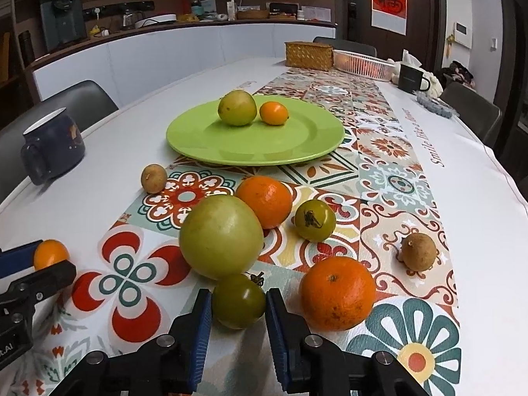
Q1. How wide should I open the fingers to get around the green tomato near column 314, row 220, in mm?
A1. 28 mm.

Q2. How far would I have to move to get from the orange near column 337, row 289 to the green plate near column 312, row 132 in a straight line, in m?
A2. 0.228 m.

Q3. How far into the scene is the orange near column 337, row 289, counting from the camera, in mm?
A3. 105 mm.

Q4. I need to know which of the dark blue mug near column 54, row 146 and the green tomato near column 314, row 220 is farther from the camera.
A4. The dark blue mug.

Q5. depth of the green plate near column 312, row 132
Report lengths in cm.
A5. 27.1 cm.

